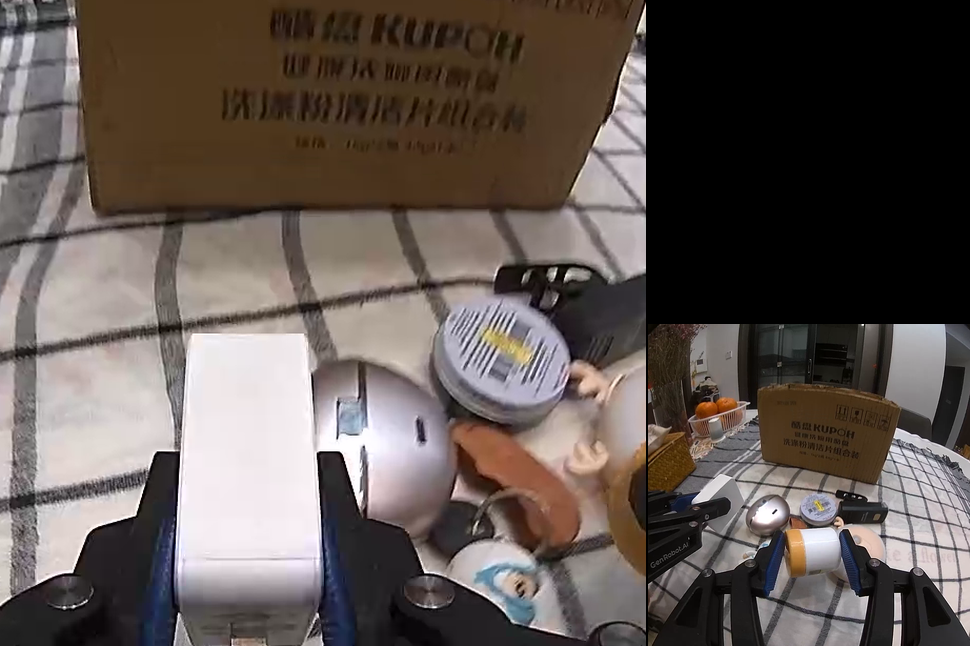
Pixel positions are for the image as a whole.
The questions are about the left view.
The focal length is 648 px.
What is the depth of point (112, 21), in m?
0.20
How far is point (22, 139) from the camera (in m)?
0.31
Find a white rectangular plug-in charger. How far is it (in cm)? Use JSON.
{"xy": [250, 467], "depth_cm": 10.2}
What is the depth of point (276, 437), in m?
0.11
